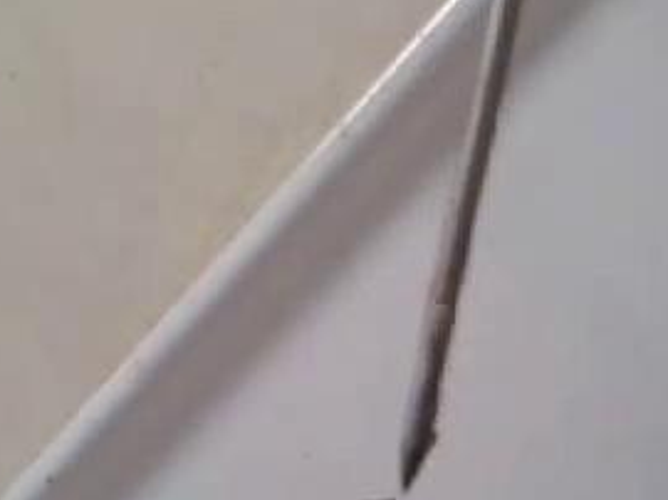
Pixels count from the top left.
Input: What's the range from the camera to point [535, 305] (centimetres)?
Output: 23.9
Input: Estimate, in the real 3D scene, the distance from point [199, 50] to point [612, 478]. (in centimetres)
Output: 12.5
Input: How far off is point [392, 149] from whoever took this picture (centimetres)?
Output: 24.9
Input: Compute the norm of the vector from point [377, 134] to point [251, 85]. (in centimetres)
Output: 3.1
